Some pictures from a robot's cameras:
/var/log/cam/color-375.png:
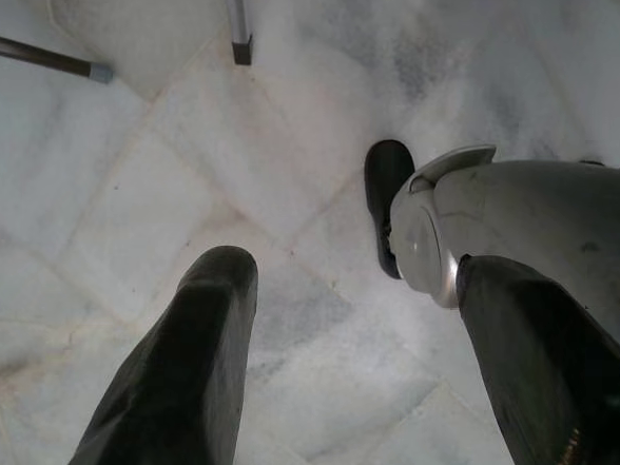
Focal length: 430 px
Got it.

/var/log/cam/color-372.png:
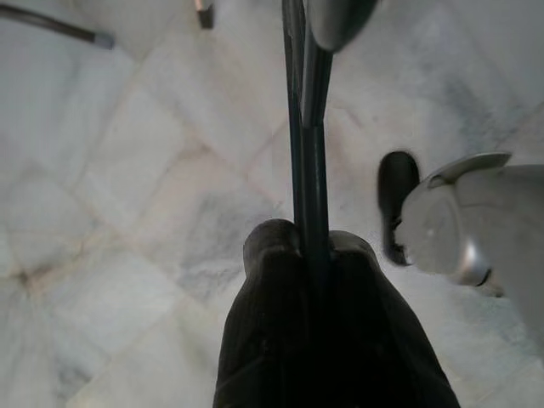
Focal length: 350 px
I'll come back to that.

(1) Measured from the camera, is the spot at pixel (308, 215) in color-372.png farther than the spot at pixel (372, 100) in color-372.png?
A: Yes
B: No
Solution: B
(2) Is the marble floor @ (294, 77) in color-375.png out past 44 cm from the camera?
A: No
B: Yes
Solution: B
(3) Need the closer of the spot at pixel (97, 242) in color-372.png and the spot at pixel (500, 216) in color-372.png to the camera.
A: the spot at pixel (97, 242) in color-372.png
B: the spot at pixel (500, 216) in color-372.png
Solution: B
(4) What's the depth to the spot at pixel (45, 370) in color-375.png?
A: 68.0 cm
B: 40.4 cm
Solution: A
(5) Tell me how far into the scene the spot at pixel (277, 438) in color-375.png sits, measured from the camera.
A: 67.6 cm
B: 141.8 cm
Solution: A
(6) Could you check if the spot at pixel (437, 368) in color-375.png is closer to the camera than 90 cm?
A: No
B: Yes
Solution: B
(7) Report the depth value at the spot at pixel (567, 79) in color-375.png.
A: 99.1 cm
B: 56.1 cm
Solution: B
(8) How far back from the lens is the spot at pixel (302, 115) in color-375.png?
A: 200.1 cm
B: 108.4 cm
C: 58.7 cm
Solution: C
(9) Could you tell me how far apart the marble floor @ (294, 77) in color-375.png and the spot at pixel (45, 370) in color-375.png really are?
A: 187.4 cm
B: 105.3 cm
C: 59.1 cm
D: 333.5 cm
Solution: C
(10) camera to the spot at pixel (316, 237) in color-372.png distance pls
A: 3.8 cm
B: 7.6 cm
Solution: B
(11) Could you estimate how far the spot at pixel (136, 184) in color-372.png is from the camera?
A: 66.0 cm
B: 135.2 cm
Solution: A
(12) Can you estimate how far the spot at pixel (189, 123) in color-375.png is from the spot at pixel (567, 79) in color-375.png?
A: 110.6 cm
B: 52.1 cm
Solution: B
